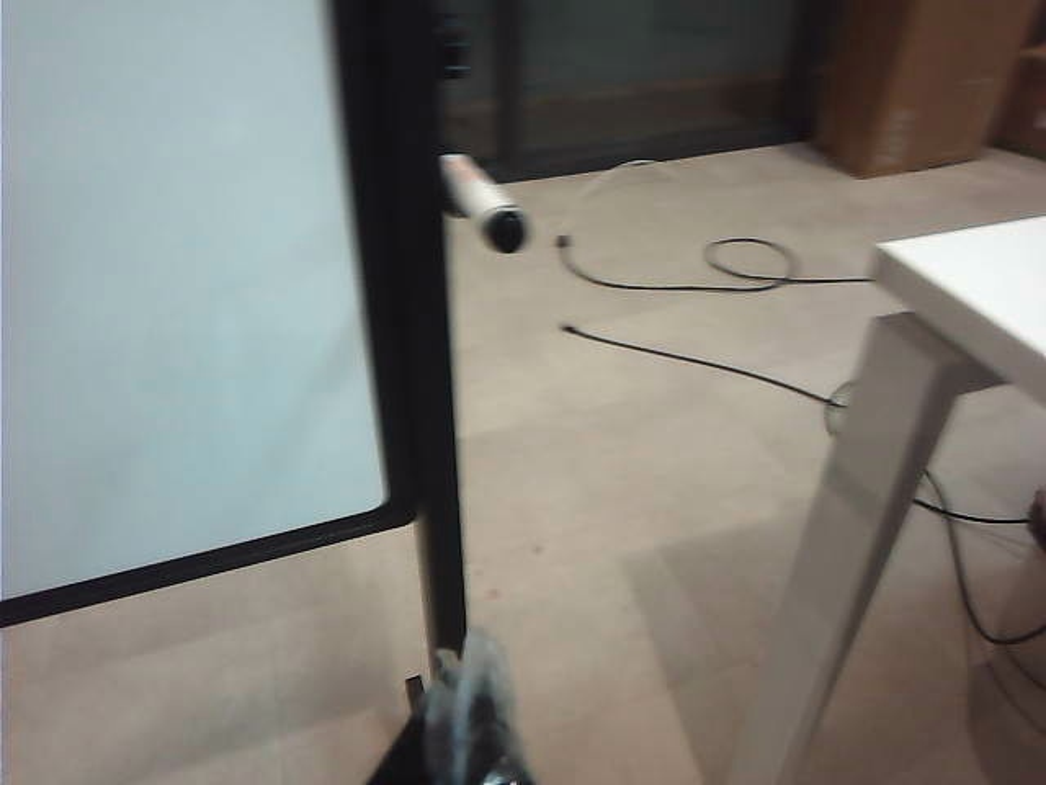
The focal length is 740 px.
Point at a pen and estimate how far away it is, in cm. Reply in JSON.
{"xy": [478, 200], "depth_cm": 26.5}
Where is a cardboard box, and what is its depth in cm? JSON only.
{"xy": [916, 84], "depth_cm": 226.2}
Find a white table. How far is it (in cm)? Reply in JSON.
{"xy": [981, 278], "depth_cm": 42.3}
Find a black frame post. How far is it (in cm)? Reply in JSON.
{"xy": [411, 327], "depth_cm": 31.6}
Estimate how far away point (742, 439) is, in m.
1.440
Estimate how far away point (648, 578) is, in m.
1.168
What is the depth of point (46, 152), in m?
0.246
